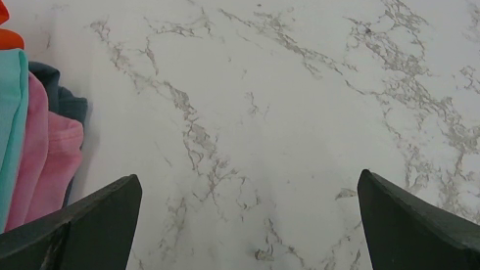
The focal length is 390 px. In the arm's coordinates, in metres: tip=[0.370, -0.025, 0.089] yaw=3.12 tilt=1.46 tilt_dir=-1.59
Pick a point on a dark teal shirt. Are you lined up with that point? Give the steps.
Dark teal shirt: pixel (66, 101)
Going straight down, the gripper lands at: (248, 245)
Offset right in the picture ≈ -0.115 m
Offset up in the picture ≈ 0.084 m
Picture right, in the arm's axes = (cos(yaw), sin(yaw)) = (cos(3.12), sin(3.12)) = (-1.000, 0.022)
Picture up, in the arm's axes = (-sin(yaw), cos(yaw)) = (-0.022, -1.000)
Move = offset right × picture right + offset up × picture up = -0.115 × (-1.000, 0.022) + 0.084 × (-0.022, -1.000) = (0.113, -0.087) m
Target = tip + move = (0.370, -0.025) + (0.113, -0.087) = (0.483, -0.112) m
Distance to move = √(0.113² + (-0.087)²) = 0.143 m
Lined up (within 0.02 m)? 0.143 ≥ 0.02, so no
